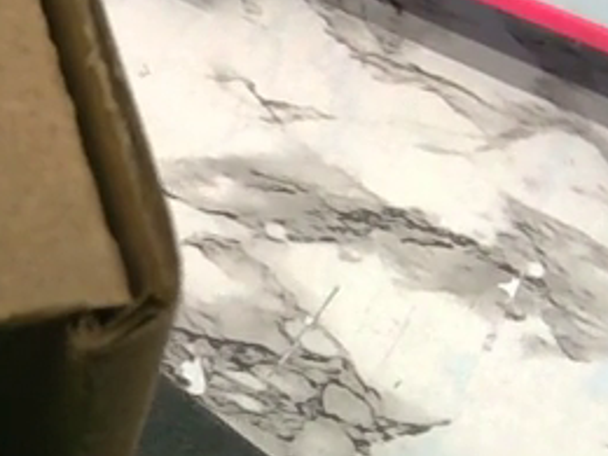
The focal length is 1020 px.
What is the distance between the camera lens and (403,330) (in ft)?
0.848

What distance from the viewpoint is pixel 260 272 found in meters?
0.257

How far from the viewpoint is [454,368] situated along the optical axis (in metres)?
0.257

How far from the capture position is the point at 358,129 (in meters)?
0.291

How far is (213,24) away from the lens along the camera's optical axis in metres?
0.300

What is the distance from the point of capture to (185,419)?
0.094 m

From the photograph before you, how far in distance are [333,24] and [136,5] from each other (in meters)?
0.059

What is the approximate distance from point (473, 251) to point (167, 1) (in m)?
0.113

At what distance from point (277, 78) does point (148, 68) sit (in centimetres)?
3.7

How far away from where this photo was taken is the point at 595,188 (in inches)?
11.80

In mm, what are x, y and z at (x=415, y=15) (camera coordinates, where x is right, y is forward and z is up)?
(32, 322, 65)

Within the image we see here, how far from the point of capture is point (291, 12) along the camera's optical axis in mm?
311

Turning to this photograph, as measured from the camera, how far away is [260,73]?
29.4cm

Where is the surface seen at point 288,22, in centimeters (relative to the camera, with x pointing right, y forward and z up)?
(-0.5, 30.8, 6.1)

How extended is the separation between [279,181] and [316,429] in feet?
0.225

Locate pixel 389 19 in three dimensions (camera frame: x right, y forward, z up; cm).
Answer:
(2.4, 31.9, 6.3)
